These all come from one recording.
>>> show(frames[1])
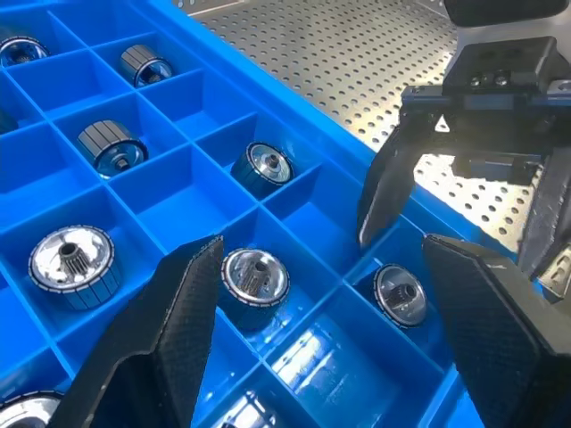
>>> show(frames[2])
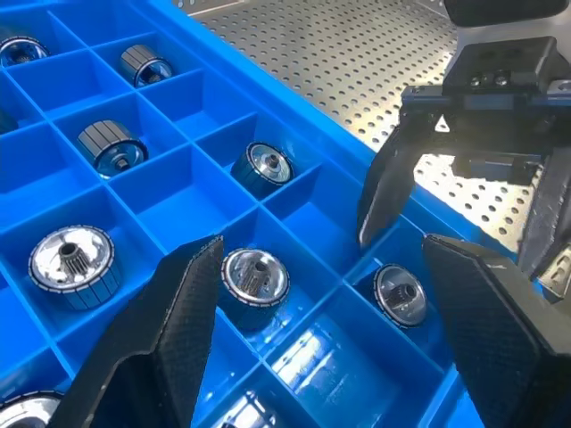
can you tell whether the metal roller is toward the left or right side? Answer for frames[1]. left
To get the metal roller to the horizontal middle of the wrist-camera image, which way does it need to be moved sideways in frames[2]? right
